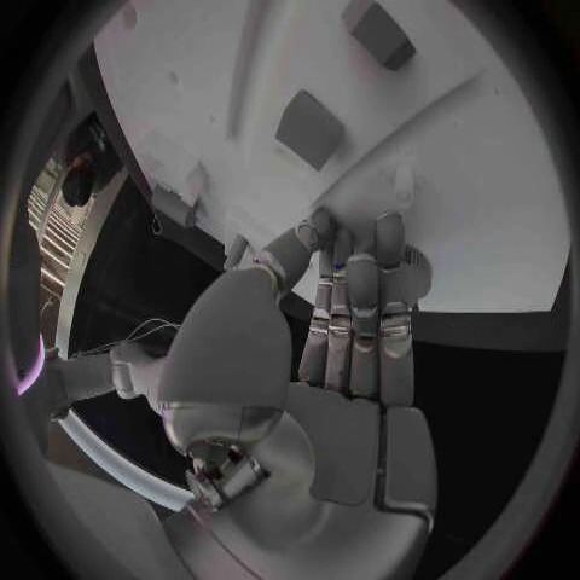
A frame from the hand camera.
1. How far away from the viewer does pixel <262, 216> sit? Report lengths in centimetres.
14.8 centimetres.
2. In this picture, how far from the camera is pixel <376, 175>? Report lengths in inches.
2.8 inches.
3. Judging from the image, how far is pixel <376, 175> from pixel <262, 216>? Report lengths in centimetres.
10.6 centimetres.
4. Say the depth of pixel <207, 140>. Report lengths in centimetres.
9.1 centimetres.
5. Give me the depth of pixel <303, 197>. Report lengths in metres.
0.102 metres.
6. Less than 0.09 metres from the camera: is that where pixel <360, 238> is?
Nope.
